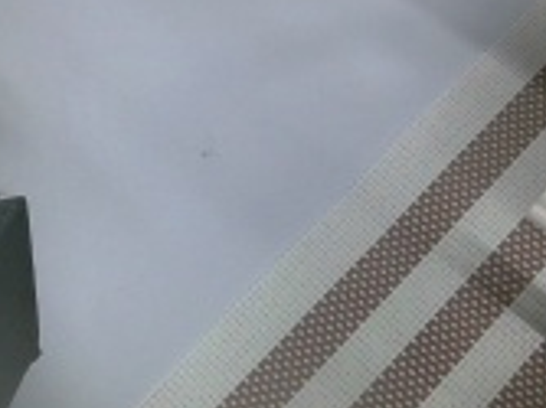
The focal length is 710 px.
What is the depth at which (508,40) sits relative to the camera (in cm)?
20.1

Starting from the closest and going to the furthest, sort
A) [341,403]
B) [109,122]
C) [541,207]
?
[541,207]
[341,403]
[109,122]

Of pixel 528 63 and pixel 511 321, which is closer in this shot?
pixel 511 321

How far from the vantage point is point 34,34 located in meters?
0.207

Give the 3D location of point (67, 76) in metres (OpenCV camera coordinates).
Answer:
(-0.060, -0.037, 0.203)

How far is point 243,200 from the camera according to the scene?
19.0 centimetres

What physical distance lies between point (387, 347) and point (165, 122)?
0.085 m

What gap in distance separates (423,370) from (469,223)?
3.9cm

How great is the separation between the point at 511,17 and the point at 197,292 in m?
0.117

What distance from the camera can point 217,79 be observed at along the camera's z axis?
20.1 centimetres

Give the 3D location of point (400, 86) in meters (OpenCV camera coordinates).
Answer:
(0.035, -0.033, 0.199)

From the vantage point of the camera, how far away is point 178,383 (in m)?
0.176

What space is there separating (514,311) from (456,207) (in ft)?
0.097

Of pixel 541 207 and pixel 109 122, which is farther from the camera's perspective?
pixel 109 122

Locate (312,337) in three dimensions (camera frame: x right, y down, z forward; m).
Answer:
(0.009, 0.033, 0.178)

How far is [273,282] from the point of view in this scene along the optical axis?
182mm

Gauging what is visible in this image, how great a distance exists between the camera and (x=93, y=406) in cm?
17.5

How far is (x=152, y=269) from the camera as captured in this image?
18.5cm

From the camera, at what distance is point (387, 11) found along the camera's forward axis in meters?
0.206

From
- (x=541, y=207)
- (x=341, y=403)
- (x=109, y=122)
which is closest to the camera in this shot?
(x=541, y=207)

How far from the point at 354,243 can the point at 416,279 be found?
0.059 feet

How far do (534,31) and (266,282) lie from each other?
0.339 ft
